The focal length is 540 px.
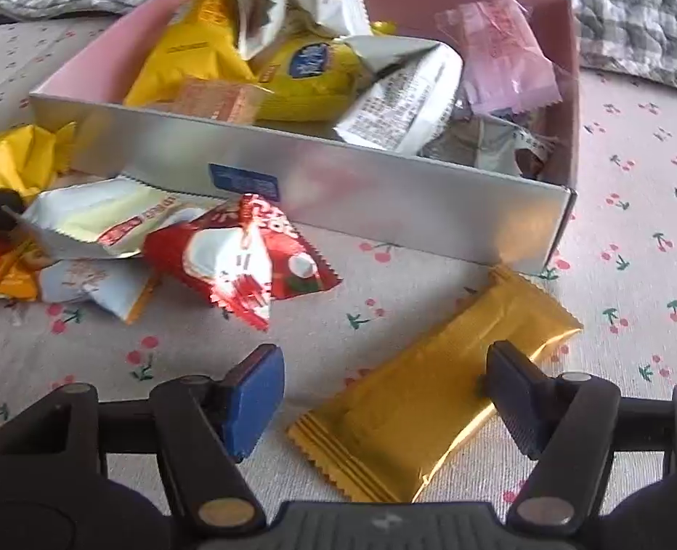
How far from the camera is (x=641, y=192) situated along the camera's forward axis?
23.3cm

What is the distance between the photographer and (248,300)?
171mm

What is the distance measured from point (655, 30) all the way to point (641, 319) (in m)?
0.230

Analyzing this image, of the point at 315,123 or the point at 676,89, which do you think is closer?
the point at 315,123

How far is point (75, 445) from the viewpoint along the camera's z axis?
7.3cm

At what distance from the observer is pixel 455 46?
0.242 m

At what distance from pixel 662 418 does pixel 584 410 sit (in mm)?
15

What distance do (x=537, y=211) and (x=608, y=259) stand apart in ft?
0.175

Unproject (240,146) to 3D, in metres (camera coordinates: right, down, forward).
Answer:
(-0.038, -0.049, 0.202)

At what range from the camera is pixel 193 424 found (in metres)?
0.083

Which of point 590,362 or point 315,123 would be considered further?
point 315,123

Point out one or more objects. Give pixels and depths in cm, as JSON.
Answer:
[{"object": "crinkled gold snack bar", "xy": [433, 403], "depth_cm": 15.8}]

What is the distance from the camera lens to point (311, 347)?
18.3cm

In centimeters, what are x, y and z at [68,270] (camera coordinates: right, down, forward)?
(-10.0, 0.0, 18.3)

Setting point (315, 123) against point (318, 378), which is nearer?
point (318, 378)

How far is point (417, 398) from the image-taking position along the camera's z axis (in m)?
0.160

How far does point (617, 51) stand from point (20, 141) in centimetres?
35.0

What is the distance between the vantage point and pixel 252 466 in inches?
6.08
